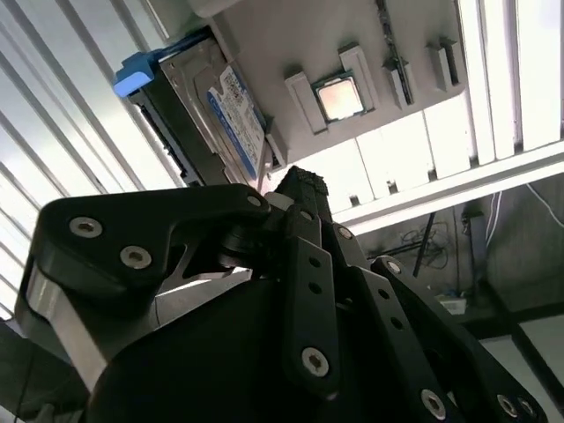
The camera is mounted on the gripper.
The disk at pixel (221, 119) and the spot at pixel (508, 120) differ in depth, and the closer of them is the disk at pixel (221, 119).
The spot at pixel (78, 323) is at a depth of 67 mm.
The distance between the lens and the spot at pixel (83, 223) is 74 mm.
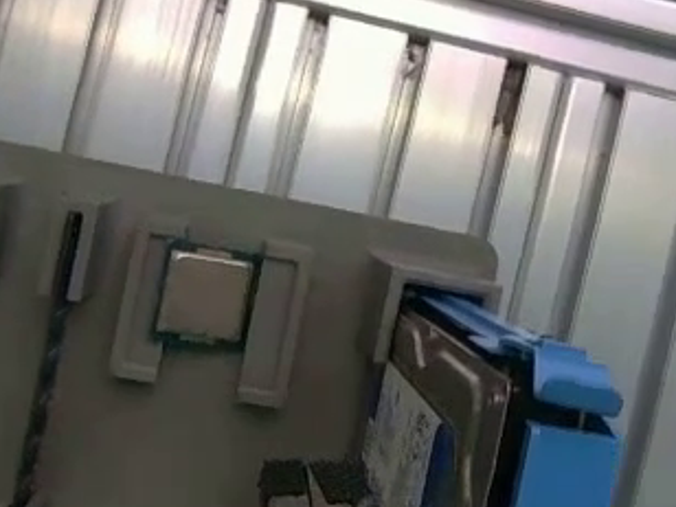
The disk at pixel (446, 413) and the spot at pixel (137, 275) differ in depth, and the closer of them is the disk at pixel (446, 413).
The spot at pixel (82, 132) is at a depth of 328 mm.
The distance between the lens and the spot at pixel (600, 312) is 356 mm.
